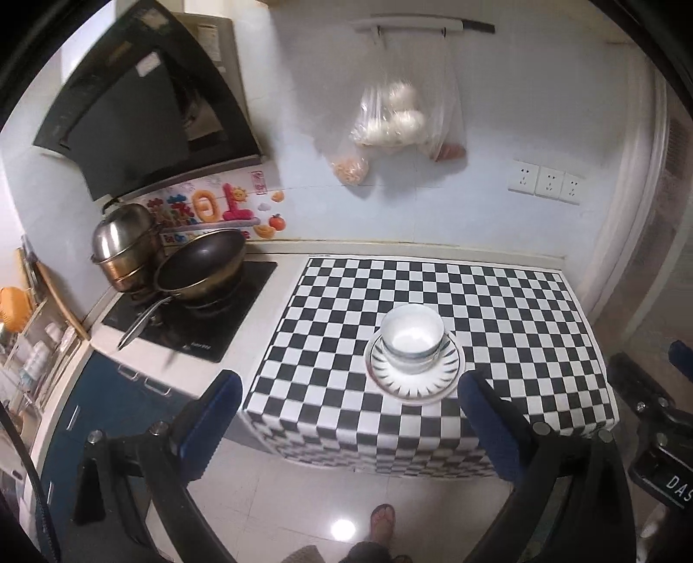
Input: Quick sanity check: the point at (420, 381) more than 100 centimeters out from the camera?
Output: no
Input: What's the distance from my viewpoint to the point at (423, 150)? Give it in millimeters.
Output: approximately 530 millimeters
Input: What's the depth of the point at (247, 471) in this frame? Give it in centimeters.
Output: approximately 98.6 centimeters
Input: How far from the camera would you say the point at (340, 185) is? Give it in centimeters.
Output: approximately 69.5 centimeters
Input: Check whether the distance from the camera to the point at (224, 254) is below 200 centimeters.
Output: yes
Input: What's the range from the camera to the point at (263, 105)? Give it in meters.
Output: approximately 0.546 meters
